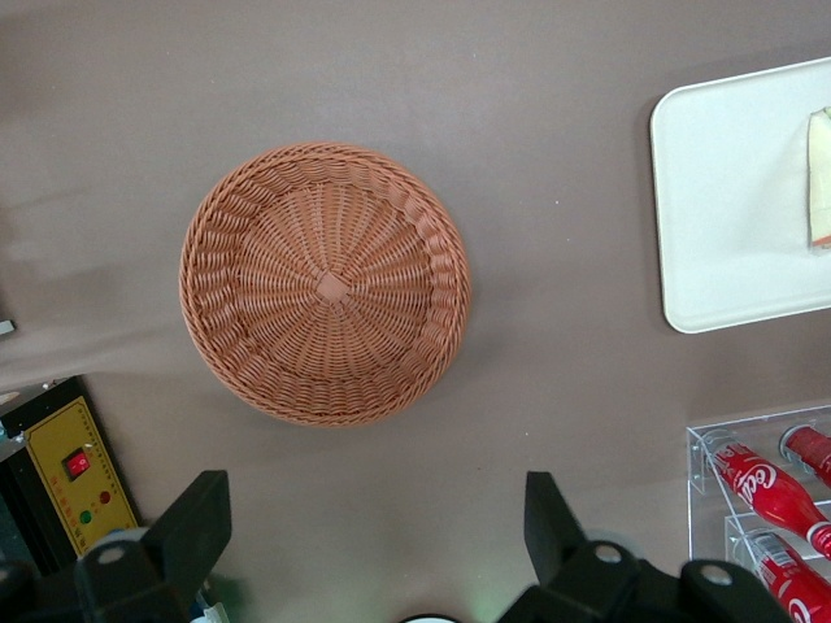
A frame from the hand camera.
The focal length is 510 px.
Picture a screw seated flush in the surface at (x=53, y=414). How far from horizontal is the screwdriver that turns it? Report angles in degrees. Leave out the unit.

1

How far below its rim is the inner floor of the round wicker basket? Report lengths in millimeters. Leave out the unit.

45

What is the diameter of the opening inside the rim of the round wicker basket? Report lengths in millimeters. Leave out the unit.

273

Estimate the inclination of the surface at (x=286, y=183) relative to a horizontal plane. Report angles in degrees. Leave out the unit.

54

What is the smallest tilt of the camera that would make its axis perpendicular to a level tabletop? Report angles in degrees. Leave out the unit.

13

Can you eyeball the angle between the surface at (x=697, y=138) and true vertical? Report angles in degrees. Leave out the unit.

90

